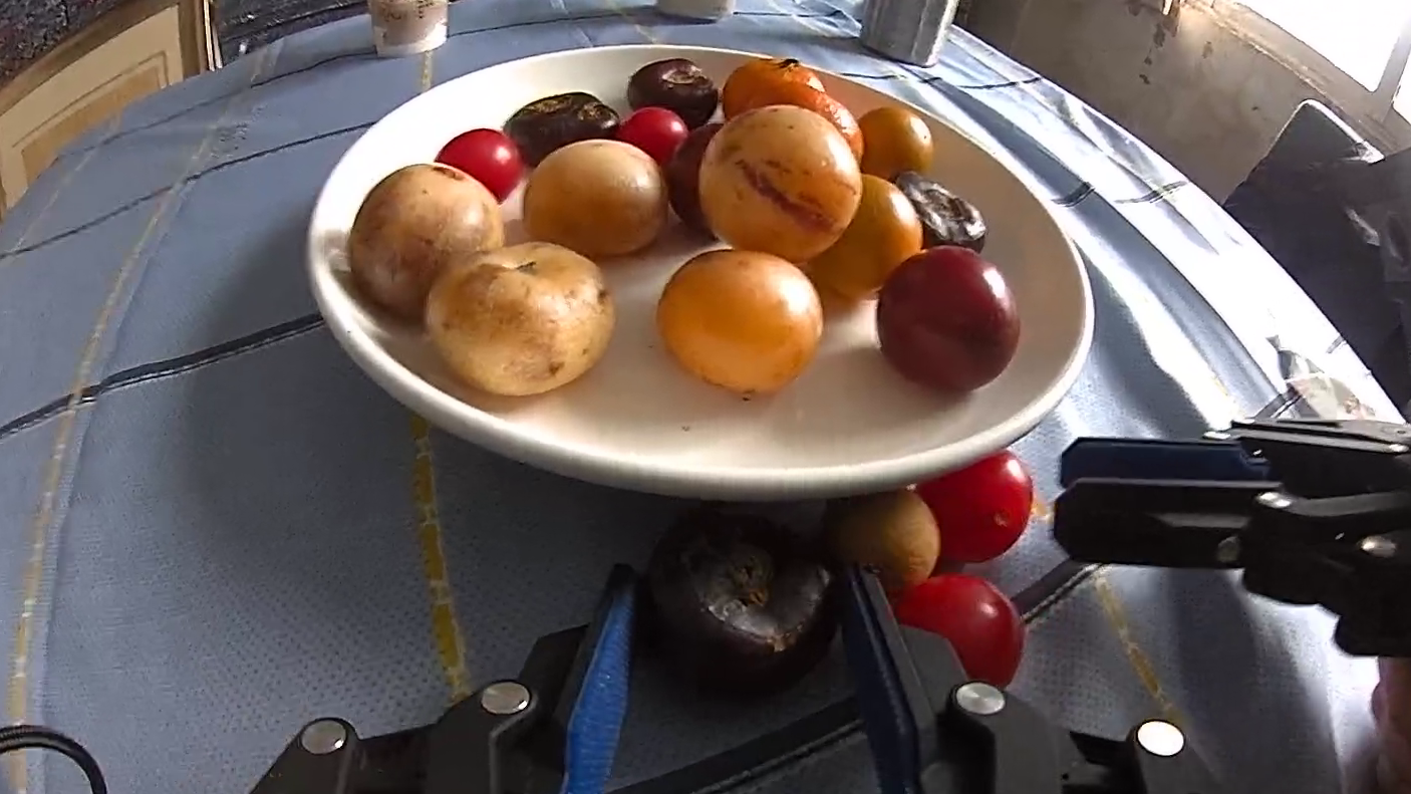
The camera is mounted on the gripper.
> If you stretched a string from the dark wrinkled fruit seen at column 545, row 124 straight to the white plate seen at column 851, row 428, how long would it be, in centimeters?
~16.3cm.
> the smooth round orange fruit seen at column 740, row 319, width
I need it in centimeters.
~3.9cm.
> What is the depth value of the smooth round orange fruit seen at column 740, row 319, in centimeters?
~13.8cm.
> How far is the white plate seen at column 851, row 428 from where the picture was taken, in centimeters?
~15.4cm.
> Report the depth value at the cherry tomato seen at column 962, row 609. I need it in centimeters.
~11.3cm.
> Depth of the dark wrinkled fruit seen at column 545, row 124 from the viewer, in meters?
~0.206m.
